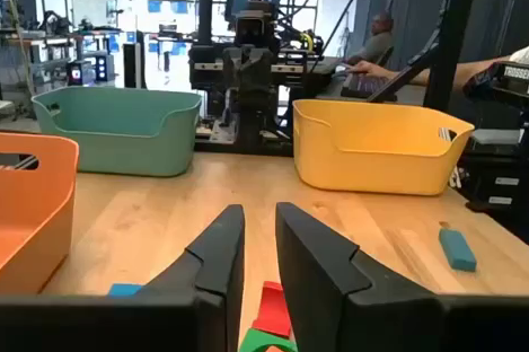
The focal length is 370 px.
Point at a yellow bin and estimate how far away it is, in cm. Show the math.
Pixel: (384, 160)
Edge pixels: (294, 143), (461, 152)
Span in pixels = sqrt((461 - 294)^2 + (152 - 143)^2) = 167 px
Real span: about 26.4 cm
Distance = focal length * real span / span in pixels = 370 * 26.4 / 167 = 58.5 cm
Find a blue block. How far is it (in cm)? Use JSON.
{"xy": [459, 254], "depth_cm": 41.3}
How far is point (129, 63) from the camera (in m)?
2.87
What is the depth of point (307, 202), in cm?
54.7
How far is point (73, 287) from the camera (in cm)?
34.4
